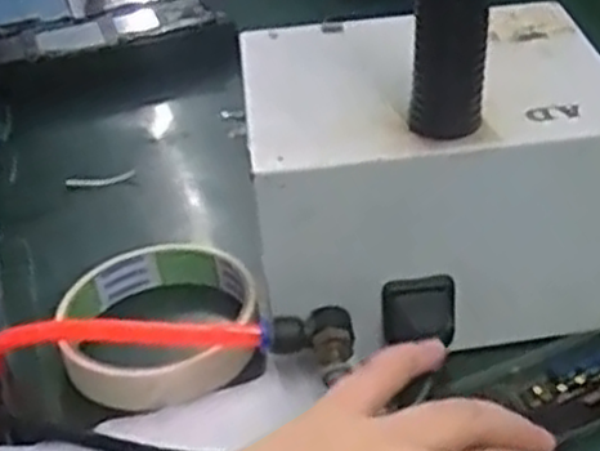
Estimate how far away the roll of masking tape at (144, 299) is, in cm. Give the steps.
Endpoints: (54, 316), (259, 316)
Real size ≈ 9.1 cm
Size in the image = 259 − 54 = 205 px
Focal length ≈ 960 px
Depth = focal length × real size / size in the image = 960 × 9.1 / 205 = 42.6 cm
